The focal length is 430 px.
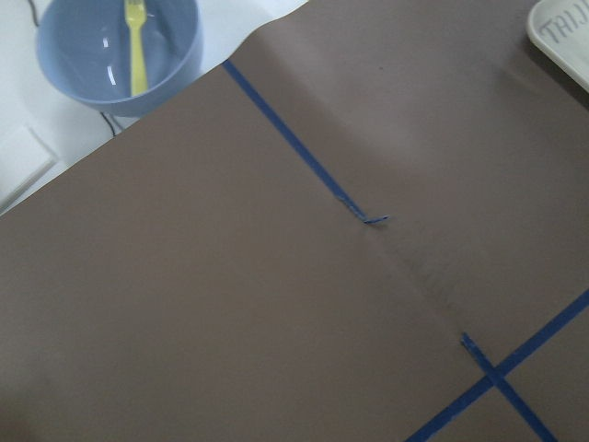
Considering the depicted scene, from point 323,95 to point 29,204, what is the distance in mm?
318

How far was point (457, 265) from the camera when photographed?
1.239 feet

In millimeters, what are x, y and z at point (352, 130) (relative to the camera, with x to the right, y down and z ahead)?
(57, -92, 421)

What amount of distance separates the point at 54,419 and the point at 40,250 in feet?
0.516

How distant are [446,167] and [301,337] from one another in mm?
207

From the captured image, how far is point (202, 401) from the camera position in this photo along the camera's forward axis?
1.214ft

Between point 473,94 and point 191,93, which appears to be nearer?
point 473,94

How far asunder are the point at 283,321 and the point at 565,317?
9.38 inches

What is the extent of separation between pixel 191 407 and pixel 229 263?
0.128 m

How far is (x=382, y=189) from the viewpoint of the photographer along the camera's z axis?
0.402 metres

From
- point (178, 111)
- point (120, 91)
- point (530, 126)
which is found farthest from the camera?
point (120, 91)

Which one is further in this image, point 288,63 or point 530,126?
point 288,63

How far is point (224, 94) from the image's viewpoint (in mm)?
445

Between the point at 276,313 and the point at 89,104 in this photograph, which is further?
the point at 89,104

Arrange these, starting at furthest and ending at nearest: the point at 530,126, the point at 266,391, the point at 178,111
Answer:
the point at 178,111 > the point at 530,126 > the point at 266,391

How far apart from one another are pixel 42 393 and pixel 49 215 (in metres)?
0.168

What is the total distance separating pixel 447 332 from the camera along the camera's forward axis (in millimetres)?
364

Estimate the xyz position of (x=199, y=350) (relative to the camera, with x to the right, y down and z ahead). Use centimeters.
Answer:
(-8.5, 11.3, 38.1)

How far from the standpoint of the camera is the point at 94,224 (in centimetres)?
42.2

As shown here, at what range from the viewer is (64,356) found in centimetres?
39.1

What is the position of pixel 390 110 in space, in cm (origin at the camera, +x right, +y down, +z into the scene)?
(9.4, -11.2, 42.2)

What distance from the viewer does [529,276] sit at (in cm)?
37.0

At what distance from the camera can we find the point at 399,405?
35.4 centimetres
